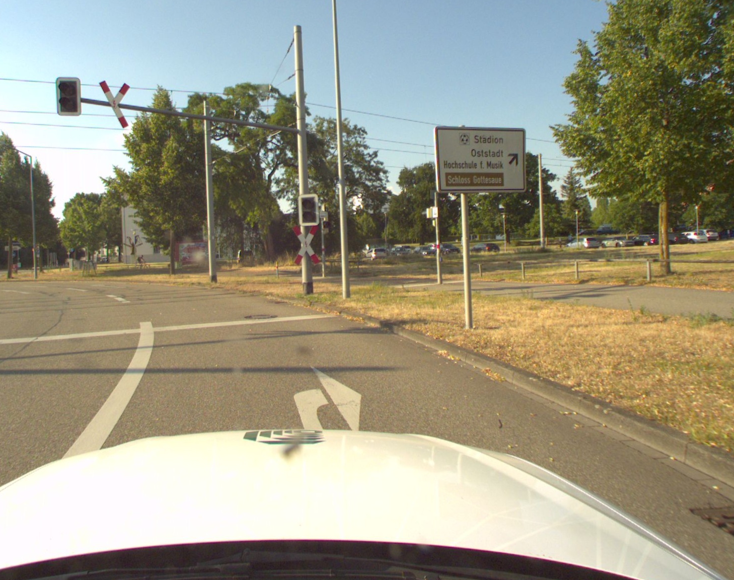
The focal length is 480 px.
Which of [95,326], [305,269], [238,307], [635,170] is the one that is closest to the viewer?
[95,326]

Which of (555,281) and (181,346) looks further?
(555,281)

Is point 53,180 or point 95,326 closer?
point 95,326

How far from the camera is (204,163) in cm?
2633

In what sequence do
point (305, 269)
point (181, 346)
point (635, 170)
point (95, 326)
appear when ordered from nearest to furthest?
point (181, 346), point (95, 326), point (635, 170), point (305, 269)

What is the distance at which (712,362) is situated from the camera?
6.53 m

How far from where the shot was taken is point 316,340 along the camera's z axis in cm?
816

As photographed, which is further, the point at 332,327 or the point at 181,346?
the point at 332,327

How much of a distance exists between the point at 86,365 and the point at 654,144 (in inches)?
599

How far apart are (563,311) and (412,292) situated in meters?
5.33

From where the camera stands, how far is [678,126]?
54.2 feet

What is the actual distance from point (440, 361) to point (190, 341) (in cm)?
410

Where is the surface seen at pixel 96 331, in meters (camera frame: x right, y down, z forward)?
(-5.45, 0.86, 8.95)

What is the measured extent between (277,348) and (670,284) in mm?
11417

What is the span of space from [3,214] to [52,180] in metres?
15.4

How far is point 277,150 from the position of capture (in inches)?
1231

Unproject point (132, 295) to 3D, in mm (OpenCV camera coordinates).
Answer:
(-9066, 264, 17298)

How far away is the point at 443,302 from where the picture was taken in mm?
11943

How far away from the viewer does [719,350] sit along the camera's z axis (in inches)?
280

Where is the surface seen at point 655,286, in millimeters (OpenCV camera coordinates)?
(7313, -175, 14306)

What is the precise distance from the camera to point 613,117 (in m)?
15.9

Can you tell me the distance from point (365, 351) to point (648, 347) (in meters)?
3.74

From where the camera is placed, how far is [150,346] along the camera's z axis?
299 inches
